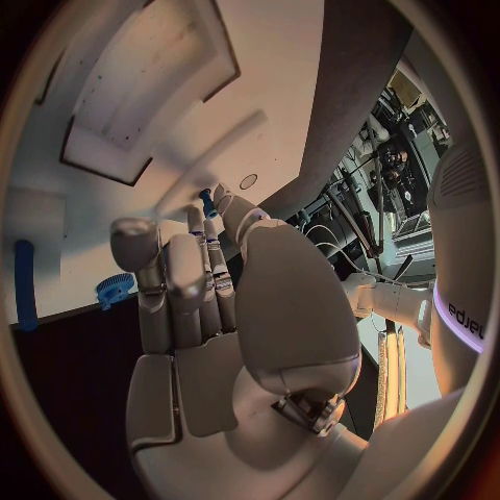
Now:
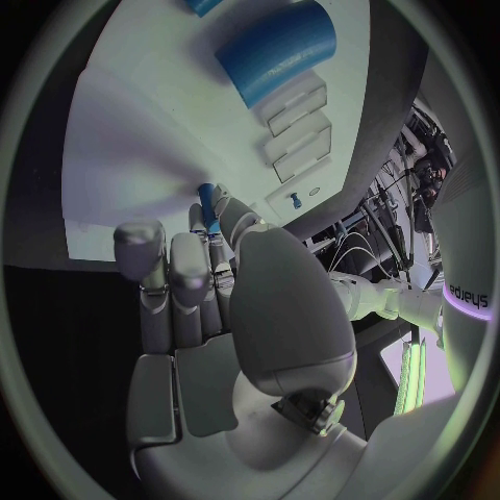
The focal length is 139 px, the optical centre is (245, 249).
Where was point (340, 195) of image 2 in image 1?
[296, 183]
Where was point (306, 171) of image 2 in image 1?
[217, 145]
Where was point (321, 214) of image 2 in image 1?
[274, 208]
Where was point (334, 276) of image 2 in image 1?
hidden
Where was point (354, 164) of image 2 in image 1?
[317, 135]
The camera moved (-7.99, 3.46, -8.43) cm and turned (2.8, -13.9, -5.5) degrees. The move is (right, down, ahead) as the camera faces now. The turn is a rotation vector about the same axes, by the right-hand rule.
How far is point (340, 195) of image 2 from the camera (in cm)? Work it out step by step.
In image 1: (296, 183)
Lens distortion: too large to triangulate
Depth ≈ 32.2 cm
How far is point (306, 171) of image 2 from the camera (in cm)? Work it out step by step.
In image 1: (217, 145)
Lens distortion: too large to triangulate
Depth ≈ 17.6 cm
